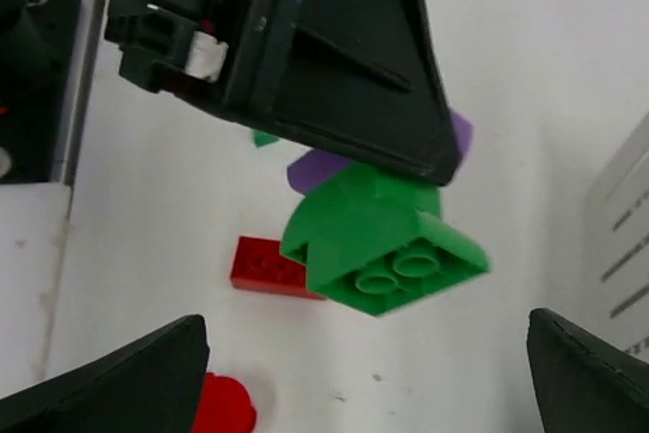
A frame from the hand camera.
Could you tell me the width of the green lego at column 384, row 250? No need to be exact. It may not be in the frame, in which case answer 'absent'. 2 inches.
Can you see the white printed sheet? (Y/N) N.
